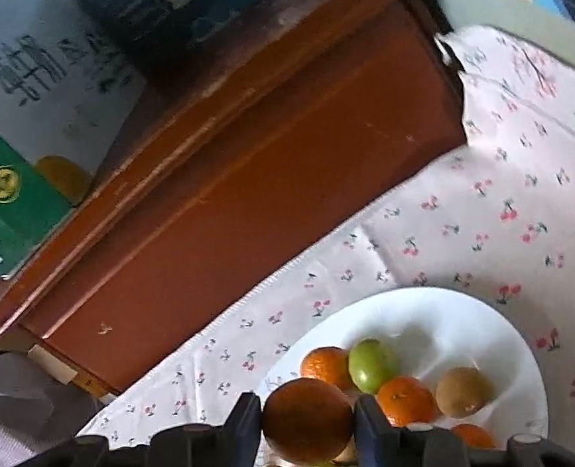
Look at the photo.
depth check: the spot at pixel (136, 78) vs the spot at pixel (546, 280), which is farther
The spot at pixel (136, 78) lies farther out.

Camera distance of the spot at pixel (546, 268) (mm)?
Estimated at 269 mm.

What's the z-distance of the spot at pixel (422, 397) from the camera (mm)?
Roughly 239 mm from the viewpoint.

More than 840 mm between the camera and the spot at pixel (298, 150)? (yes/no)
No.

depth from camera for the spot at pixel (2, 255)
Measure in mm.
Maybe 370 mm.

